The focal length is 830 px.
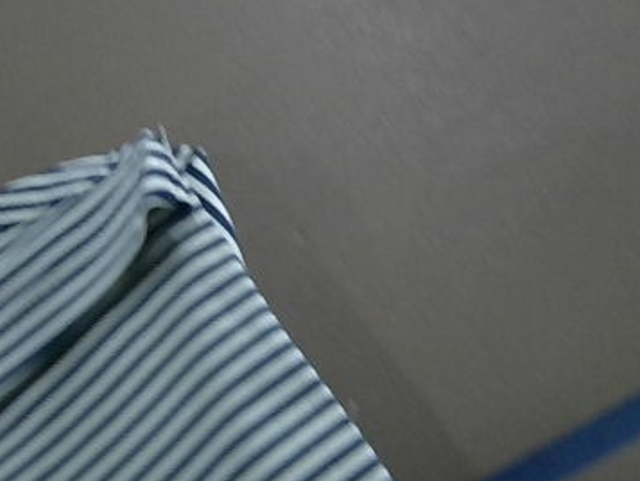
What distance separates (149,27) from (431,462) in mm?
172

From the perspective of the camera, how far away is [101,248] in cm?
25.2

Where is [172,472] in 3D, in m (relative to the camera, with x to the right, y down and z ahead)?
(-0.040, 0.064, 0.230)

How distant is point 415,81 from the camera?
262 millimetres

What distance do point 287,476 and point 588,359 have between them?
3.40 inches

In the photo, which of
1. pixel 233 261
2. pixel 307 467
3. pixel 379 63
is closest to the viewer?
pixel 307 467

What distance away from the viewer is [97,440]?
23.8cm

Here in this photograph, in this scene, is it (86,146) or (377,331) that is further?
(86,146)

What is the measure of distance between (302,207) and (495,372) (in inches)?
2.95

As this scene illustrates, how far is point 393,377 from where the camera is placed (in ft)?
0.77

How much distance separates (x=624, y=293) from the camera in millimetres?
231

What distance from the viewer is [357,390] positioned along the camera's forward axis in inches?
9.28

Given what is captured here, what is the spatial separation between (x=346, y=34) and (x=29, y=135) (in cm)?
11.4

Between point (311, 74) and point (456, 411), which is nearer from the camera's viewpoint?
point (456, 411)

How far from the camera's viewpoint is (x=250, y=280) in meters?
0.24

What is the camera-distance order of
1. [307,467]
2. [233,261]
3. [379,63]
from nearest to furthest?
[307,467] → [233,261] → [379,63]

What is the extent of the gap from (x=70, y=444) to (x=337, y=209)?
0.340 ft

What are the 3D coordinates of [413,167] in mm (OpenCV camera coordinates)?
(28, -22, 254)

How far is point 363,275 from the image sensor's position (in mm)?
246

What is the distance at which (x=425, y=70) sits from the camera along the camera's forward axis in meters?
0.26

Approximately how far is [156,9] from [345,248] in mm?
113

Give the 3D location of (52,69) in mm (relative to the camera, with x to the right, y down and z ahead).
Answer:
(-94, -61, 288)

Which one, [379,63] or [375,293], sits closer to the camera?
[375,293]
